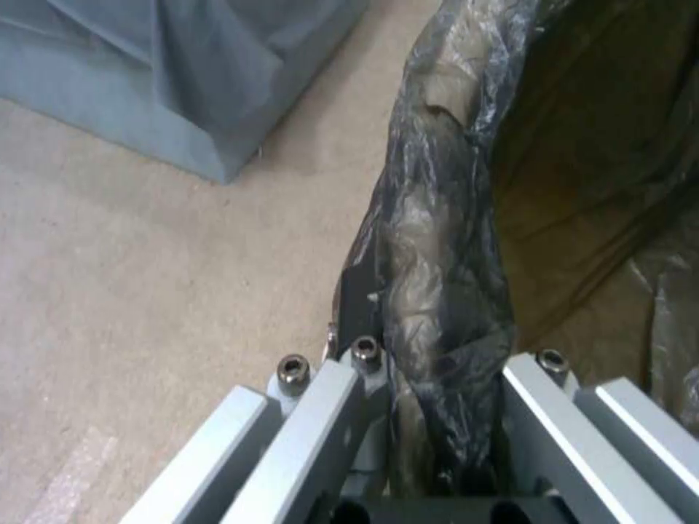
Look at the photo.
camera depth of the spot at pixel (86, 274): 54.6cm
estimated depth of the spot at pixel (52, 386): 45.2cm
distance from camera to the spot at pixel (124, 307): 50.6cm
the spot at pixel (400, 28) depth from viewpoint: 84.3cm
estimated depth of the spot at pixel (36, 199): 64.8cm
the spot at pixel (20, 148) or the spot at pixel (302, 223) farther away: the spot at pixel (20, 148)
